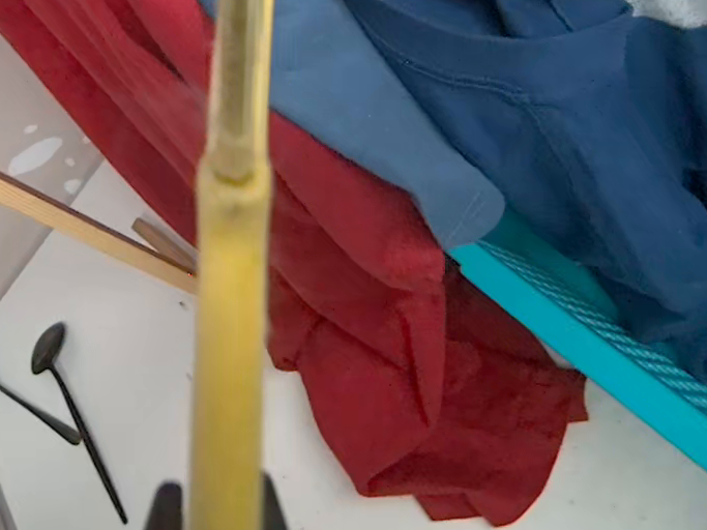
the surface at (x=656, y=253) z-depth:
0.35 meters
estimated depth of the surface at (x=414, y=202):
0.32 meters
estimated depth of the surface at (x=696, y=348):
0.40 meters
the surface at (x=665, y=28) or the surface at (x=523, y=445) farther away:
the surface at (x=523, y=445)
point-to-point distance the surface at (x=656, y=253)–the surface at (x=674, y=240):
0.01 meters
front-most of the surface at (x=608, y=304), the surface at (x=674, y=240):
the surface at (x=674, y=240)
